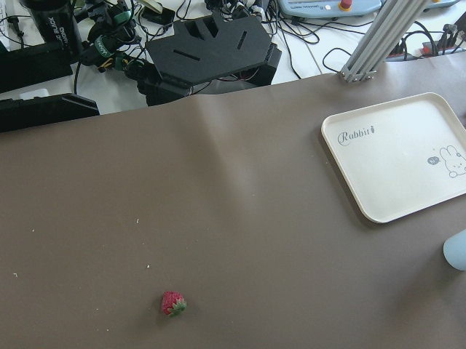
Prompt: How wide should I open the fingers to get around the red strawberry at (173, 303)?
Response: 0.033 meters

